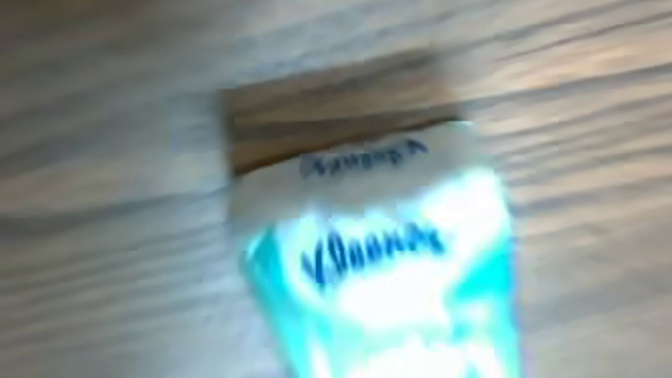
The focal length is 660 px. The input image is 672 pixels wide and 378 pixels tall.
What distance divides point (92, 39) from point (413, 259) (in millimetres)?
73

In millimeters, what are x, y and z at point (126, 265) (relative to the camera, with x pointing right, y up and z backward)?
(-47, -18, -152)

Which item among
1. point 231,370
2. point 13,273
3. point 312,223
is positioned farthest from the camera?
point 231,370

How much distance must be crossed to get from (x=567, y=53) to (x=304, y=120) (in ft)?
0.194

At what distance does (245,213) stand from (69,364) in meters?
0.071

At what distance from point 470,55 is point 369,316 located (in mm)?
58

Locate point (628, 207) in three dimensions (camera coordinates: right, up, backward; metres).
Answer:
(0.076, -0.005, -0.167)

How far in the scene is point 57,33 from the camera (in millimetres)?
123

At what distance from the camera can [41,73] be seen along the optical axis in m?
0.127

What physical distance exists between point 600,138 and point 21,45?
12.6 centimetres

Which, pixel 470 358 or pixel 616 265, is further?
pixel 616 265

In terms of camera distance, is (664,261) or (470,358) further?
(664,261)

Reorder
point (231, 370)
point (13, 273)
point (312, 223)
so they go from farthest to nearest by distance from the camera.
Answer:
point (231, 370)
point (13, 273)
point (312, 223)

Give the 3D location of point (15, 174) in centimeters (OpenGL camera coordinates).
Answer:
(-6.5, 0.3, -13.6)

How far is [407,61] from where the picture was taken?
0.137 meters

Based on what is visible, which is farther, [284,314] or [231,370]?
[231,370]

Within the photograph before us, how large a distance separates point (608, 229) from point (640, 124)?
0.031 m

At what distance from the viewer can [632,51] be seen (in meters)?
0.144

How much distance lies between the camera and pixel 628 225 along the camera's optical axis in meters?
0.170

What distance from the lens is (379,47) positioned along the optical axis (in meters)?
0.134

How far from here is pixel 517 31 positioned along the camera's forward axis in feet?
0.450

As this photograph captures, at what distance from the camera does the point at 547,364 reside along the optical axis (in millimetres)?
194

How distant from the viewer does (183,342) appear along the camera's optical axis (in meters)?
0.166
